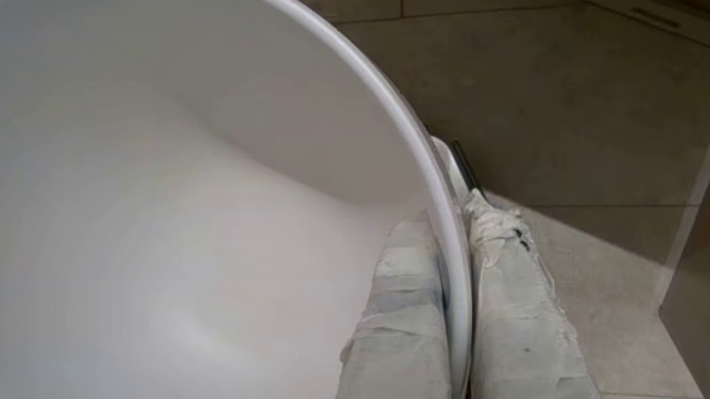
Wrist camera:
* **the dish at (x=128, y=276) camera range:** 17.0 cm
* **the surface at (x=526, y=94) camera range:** 109.1 cm
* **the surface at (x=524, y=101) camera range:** 109.2 cm
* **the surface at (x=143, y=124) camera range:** 16.0 cm
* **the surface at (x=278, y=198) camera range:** 17.2 cm
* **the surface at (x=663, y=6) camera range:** 90.6 cm
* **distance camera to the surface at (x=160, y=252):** 17.3 cm
